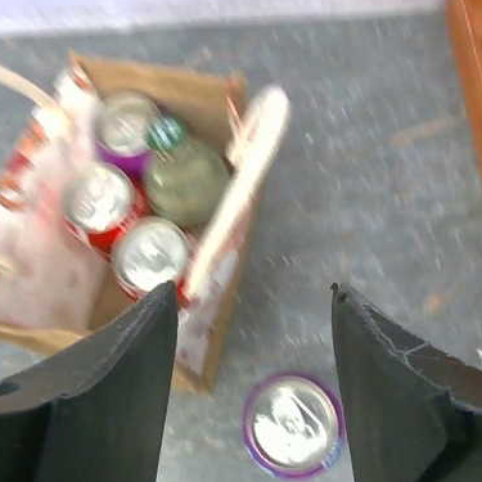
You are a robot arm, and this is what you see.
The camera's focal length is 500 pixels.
The fingertips would come level with the bag located at (46, 289) after a forward move of fourteen centimetres.
Distance from the fingertips to the red can located at (103, 203): twenty-five centimetres.
The left/right gap between the gripper fingers and the bag located at (46, 289) measures sixteen centimetres left.
The Euclidean distance from the gripper fingertips to the purple-rimmed aluminium can located at (292, 415) is eighteen centimetres.
